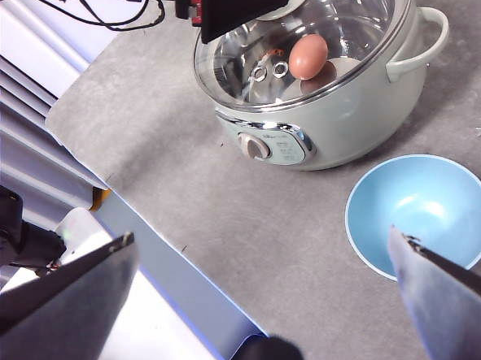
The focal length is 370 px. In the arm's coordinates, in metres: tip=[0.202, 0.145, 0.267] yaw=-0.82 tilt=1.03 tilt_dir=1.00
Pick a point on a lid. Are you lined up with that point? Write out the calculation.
Lid: pixel (242, 69)
Going straight down, the gripper lands at: (368, 354)
Error right in the picture ≈ -0.099 m
Error up in the picture ≈ 0.323 m
Picture right, in the arm's axes = (cos(yaw), sin(yaw)) = (cos(-0.82), sin(-0.82)) = (0.682, -0.731)
Picture up, in the arm's axes = (-sin(yaw), cos(yaw)) = (0.731, 0.682)
Move = error right × picture right + error up × picture up = -0.099 × (0.682, -0.731) + 0.323 × (0.731, 0.682) = (0.169, 0.293) m
Goal = tip + move = (0.202, 0.145) + (0.169, 0.293) = (0.371, 0.438) m
Distance to move = √(0.169² + 0.293²) = 0.338 m
Lined up (within 0.02 m)? 0.338 ≥ 0.02, so no
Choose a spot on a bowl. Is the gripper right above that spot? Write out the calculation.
Bowl: pixel (427, 195)
Going straight down, the gripper lands at: (368, 354)
Error right in the picture ≈ 0.080 m
Error up in the picture ≈ 0.133 m
Picture right, in the arm's axes = (cos(yaw), sin(yaw)) = (cos(-0.82), sin(-0.82)) = (0.682, -0.731)
Picture up, in the arm's axes = (-sin(yaw), cos(yaw)) = (0.731, 0.682)
Move = error right × picture right + error up × picture up = 0.080 × (0.682, -0.731) + 0.133 × (0.731, 0.682) = (0.152, 0.032) m
Goal = tip + move = (0.202, 0.145) + (0.152, 0.032) = (0.354, 0.177) m
Distance to move = √(0.152² + 0.032²) = 0.155 m
Lined up (within 0.02 m)? 0.155 ≥ 0.02, so no
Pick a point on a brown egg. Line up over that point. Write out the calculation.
Brown egg: pixel (308, 55)
Going straight down, the gripper lands at: (368, 354)
Error right in the picture ≈ -0.011 m
Error up in the picture ≈ 0.296 m
Picture right, in the arm's axes = (cos(yaw), sin(yaw)) = (cos(-0.82), sin(-0.82)) = (0.682, -0.731)
Picture up, in the arm's axes = (-sin(yaw), cos(yaw)) = (0.731, 0.682)
Move = error right × picture right + error up × picture up = -0.011 × (0.682, -0.731) + 0.296 × (0.731, 0.682) = (0.209, 0.210) m
Goal = tip + move = (0.202, 0.145) + (0.209, 0.210) = (0.411, 0.355) m
Distance to move = √(0.209² + 0.210²) = 0.296 m
Lined up before moving (within 0.02 m)? 0.296 ≥ 0.02, so no
